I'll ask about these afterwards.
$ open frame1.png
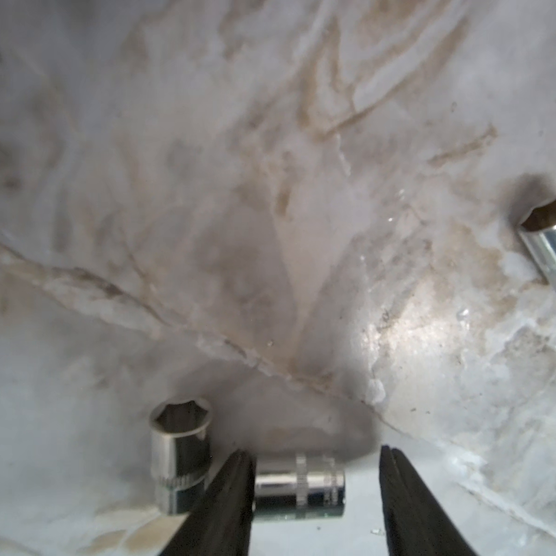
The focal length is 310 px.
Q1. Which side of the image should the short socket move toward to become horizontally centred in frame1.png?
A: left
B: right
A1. B

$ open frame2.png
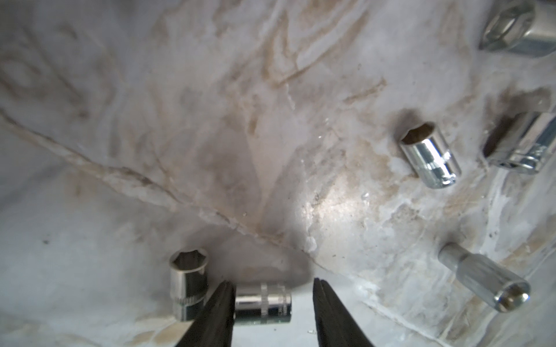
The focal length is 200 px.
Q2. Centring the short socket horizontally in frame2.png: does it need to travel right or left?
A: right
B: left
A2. A

